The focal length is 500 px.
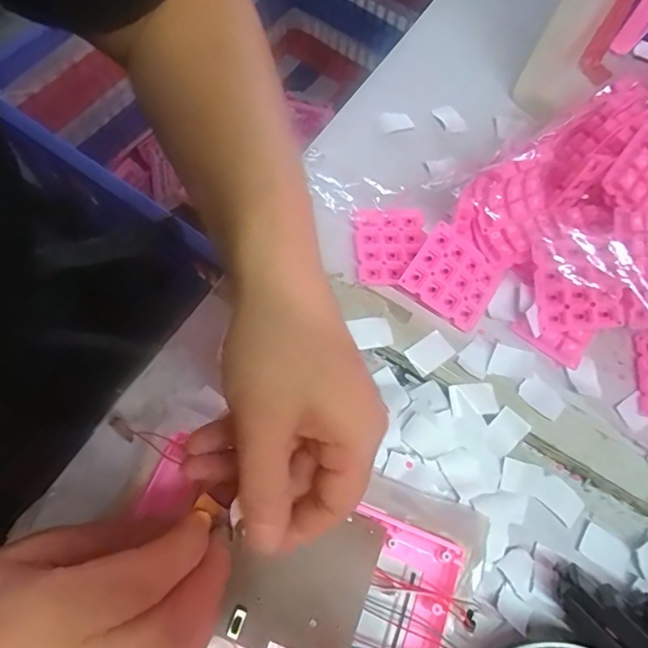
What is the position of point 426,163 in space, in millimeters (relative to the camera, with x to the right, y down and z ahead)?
(81, -126, 392)

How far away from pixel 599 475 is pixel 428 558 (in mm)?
129

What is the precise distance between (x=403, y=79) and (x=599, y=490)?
36.6cm

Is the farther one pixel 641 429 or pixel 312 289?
pixel 641 429

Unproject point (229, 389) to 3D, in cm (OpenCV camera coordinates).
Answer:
(-3.8, 2.6, 20.2)

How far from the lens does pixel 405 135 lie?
15.96 inches

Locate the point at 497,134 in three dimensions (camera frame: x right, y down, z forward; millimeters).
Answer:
(145, -158, 419)

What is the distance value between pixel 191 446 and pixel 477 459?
17.8cm

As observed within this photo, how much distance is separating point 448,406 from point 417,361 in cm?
3.4

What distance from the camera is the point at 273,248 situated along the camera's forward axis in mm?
212

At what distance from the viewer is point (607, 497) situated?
0.318m

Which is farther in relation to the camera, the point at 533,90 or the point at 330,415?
the point at 533,90

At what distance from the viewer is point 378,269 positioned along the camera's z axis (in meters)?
0.341

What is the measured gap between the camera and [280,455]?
0.656ft

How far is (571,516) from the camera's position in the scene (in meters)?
0.310

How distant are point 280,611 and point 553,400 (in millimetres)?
210

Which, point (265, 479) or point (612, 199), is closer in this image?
point (265, 479)

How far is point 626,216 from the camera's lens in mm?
316

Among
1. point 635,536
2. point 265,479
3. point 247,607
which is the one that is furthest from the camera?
point 635,536

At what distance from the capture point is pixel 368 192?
0.360 m

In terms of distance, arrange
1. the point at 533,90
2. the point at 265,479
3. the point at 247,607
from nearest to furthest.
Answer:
the point at 265,479 < the point at 247,607 < the point at 533,90

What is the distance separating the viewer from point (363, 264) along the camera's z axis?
34.2cm

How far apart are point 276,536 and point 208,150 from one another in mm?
191
